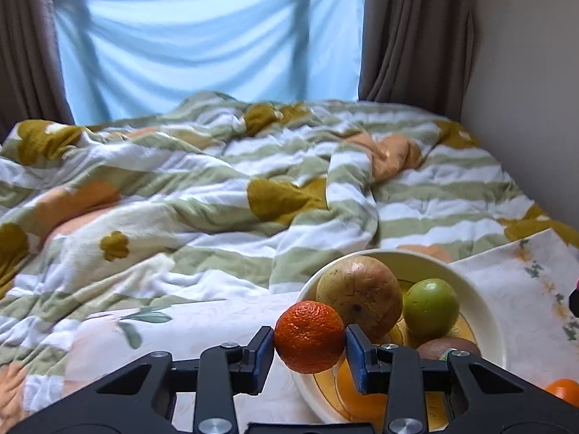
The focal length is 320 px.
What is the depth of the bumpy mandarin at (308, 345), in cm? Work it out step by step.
Physical span ≈ 3.2 cm
Endpoints: (308, 373), (310, 300)
Span in pixels = √((310 − 308)² + (373 − 300)²) = 73 px
Distance = focal length × physical span / span in pixels = 320 × 3.2 / 73 = 14.0 cm
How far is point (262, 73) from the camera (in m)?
1.19
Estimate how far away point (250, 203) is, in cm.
63.8
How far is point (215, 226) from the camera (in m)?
0.63
